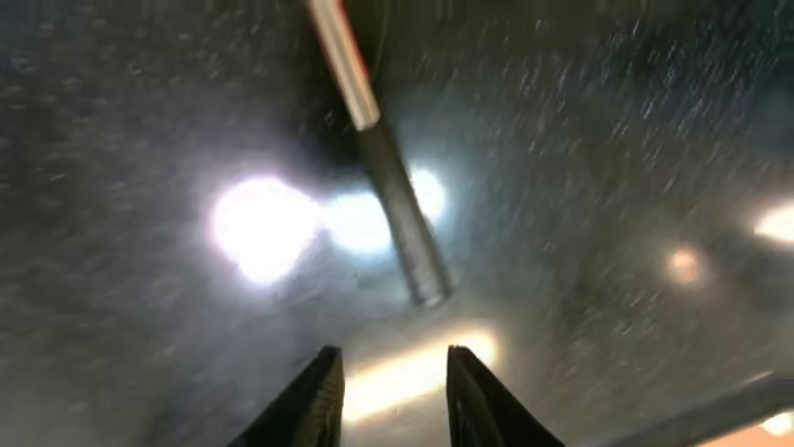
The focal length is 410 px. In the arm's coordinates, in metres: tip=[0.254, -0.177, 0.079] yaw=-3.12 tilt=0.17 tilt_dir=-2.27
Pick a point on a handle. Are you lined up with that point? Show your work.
Handle: pixel (396, 204)
Spot straight below the gripper: (377, 234)
Error right in the picture ≈ 0.007 m
Error up in the picture ≈ 0.014 m
Picture right, in the arm's axes = (cos(yaw), sin(yaw)) = (cos(-3.12), sin(-3.12)) = (-1.000, -0.022)
Picture up, in the arm's axes = (-sin(yaw), cos(yaw)) = (0.022, -1.000)
Move = error right · picture right + error up · picture up = 0.007 · (-1.000, -0.022) + 0.014 · (0.022, -1.000) = (-0.007, -0.014) m
New position = tip + move = (0.254, -0.177) + (-0.007, -0.014) = (0.247, -0.191) m
Length of the move = √((-0.007)² + (-0.014)²) = 0.016 m
Lined up (within 0.02 m)? 0.016 < 0.02, so yes
